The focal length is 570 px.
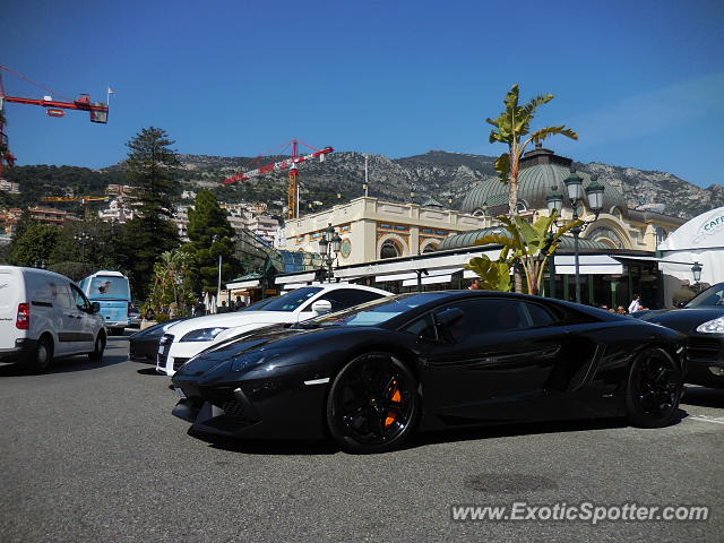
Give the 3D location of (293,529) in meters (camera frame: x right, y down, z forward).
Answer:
(-0.29, 1.10, 2.44)

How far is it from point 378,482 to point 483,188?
177 feet

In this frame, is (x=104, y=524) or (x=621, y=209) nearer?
(x=104, y=524)

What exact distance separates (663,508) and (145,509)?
249 cm

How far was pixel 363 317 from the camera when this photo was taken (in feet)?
14.7

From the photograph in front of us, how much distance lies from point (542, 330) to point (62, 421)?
4.15m

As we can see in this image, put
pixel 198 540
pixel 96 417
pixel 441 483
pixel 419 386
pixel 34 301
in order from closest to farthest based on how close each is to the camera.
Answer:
pixel 198 540 → pixel 441 483 → pixel 419 386 → pixel 96 417 → pixel 34 301

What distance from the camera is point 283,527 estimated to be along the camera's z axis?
2463mm

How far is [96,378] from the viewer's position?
28.4ft

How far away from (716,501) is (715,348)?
3330 mm

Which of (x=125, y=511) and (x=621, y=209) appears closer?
(x=125, y=511)

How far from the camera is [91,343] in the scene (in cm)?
1149

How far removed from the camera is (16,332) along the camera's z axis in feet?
29.6

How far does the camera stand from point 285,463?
11.5 feet

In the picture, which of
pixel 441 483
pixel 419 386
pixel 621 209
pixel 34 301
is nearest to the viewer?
pixel 441 483

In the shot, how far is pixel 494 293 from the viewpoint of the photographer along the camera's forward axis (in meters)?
4.66

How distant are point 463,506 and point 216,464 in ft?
5.03

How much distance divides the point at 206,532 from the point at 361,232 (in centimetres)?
4149

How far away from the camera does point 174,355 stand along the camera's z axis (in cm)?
690

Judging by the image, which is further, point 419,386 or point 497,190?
point 497,190

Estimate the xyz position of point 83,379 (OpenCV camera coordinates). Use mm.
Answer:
(-4133, 1601, 8477)

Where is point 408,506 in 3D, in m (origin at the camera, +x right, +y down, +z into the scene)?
(0.23, 1.13, 2.76)

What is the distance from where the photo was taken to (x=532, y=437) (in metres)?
4.33
